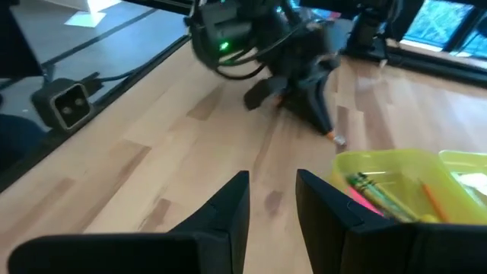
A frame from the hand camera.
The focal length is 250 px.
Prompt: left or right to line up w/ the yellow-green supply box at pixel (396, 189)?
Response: right

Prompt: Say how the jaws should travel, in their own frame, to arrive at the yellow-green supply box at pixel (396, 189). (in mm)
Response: right: 167 millimeters, down: 105 millimeters, forward: 161 millimeters

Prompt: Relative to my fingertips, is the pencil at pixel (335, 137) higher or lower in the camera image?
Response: higher

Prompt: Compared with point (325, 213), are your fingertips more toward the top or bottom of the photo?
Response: top

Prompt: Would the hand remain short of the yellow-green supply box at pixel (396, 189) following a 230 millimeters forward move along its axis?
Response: no

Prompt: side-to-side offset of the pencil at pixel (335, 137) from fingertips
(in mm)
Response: right: 115 millimeters

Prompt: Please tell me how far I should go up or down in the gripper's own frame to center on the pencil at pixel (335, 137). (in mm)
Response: down: 67 millimeters

